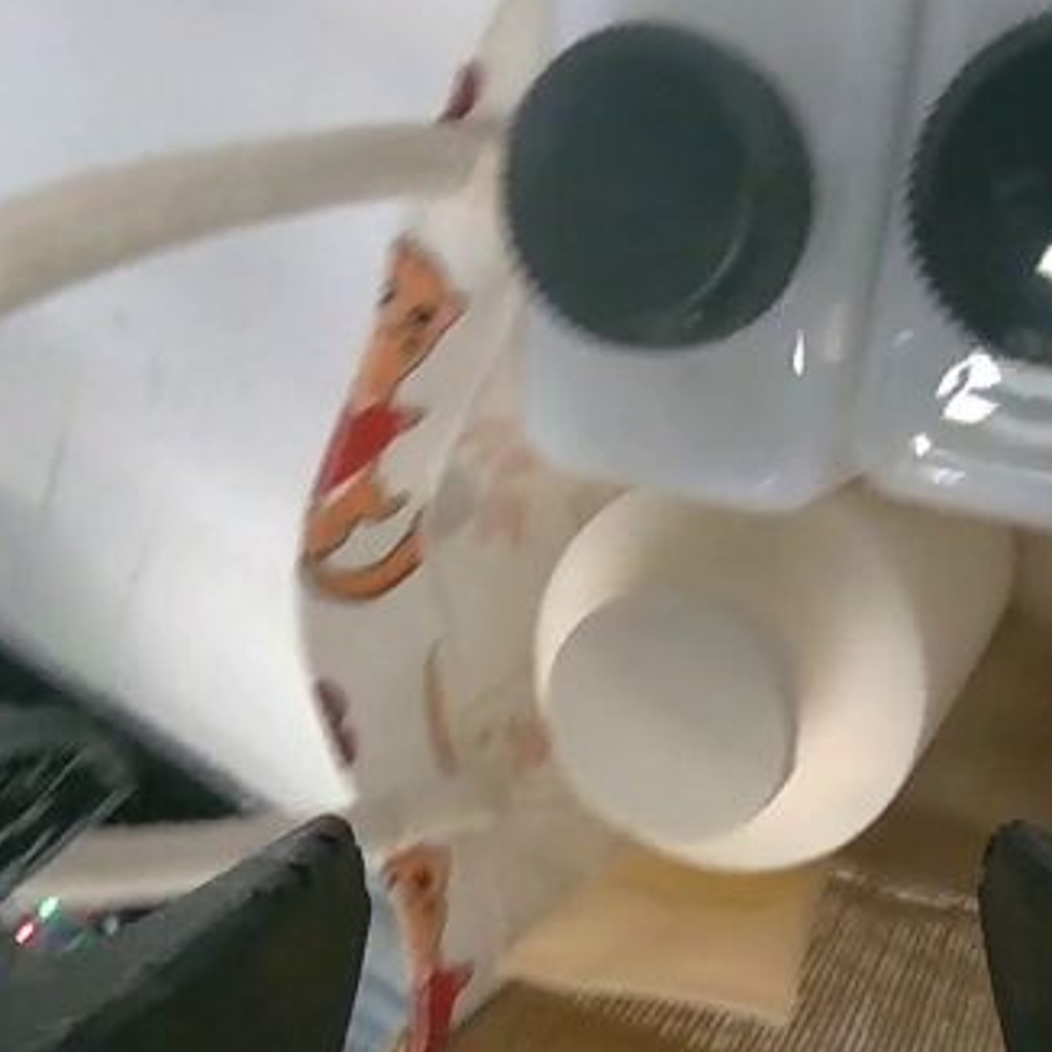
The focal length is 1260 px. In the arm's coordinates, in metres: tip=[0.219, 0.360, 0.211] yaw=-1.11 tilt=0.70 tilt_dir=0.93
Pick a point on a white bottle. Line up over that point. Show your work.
White bottle: pixel (750, 676)
Going straight down, the gripper lands at: (769, 755)
Error right in the picture: about -0.003 m
Error up in the picture: about 0.012 m
Picture right, in the arm's axes = (cos(yaw), sin(yaw)) = (cos(-1.11), sin(-1.11)) = (0.445, -0.896)
Picture up, in the arm's axes = (-sin(yaw), cos(yaw)) = (0.896, 0.445)
Move = error right * picture right + error up * picture up = -0.003 * (0.445, -0.896) + 0.012 * (0.896, 0.445) = (0.009, 0.008) m
Target = tip + move = (0.219, 0.360) + (0.009, 0.008) = (0.228, 0.368) m
Distance to move = sqrt(0.009^2 + 0.008^2) = 0.012 m
Lined up already (within 0.02 m)? 0.012 < 0.02, so yes
